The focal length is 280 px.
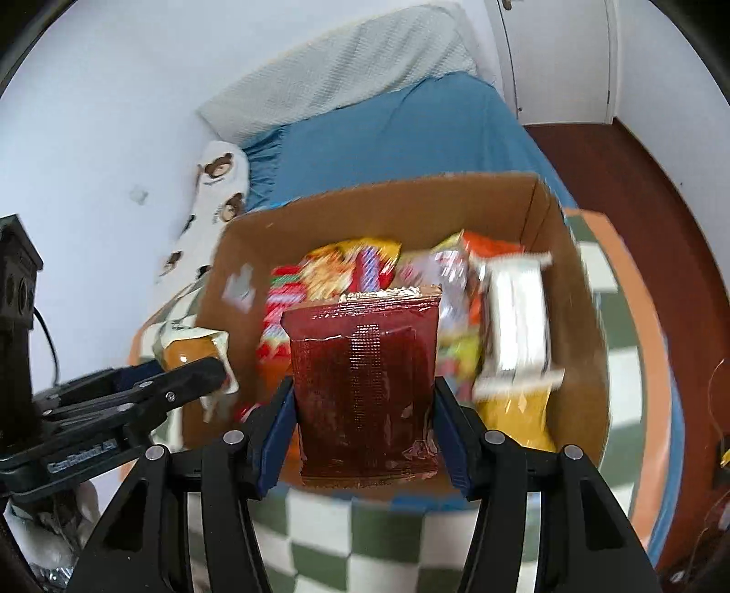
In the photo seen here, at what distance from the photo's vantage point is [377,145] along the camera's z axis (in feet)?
3.852

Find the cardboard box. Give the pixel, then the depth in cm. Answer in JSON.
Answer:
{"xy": [584, 319], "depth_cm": 17.9}

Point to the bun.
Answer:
(192, 354)

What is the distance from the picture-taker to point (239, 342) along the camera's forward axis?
39.2 cm

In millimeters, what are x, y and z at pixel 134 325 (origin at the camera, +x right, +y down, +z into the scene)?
(-1169, 90, 1084)

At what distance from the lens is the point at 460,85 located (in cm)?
113.8

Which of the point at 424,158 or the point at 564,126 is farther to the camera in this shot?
the point at 564,126

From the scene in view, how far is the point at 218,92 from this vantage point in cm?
132.1

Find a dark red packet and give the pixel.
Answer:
[365,383]

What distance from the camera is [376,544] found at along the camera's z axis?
0.911ft

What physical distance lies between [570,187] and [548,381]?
68.87 inches

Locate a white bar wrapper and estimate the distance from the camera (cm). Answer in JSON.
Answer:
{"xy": [516, 319], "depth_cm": 23.0}

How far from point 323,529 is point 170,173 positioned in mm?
1895

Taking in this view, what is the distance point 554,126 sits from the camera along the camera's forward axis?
57.72 inches

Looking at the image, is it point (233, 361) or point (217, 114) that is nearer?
point (233, 361)

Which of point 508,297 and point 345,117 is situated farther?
point 345,117

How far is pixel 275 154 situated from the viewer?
1501 millimetres

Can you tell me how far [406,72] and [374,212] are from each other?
1.664 meters

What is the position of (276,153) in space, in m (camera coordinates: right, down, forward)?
(-0.538, -0.960, 1.501)

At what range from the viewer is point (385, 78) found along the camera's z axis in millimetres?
1318

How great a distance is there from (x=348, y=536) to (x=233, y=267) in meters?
0.423
